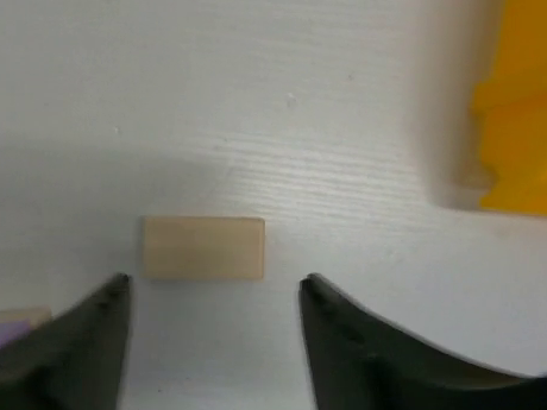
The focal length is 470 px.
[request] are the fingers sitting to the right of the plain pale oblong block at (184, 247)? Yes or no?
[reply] yes
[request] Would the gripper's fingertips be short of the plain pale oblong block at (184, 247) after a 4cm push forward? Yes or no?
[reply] yes
